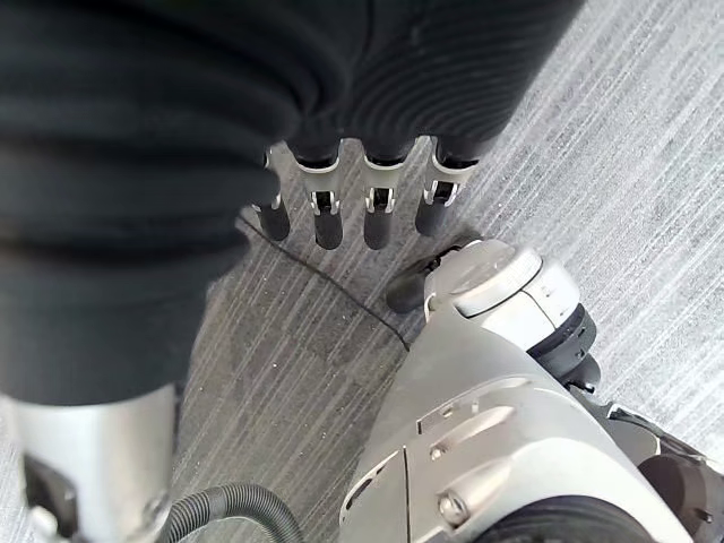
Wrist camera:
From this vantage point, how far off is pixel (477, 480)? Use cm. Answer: 9.4 centimeters.
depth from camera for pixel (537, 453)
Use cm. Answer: 9.2 centimeters.
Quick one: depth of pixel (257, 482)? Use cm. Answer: 77.1 centimeters.
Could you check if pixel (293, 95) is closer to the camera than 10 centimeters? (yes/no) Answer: Yes.
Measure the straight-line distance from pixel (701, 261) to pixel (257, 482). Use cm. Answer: 87.2 centimeters.
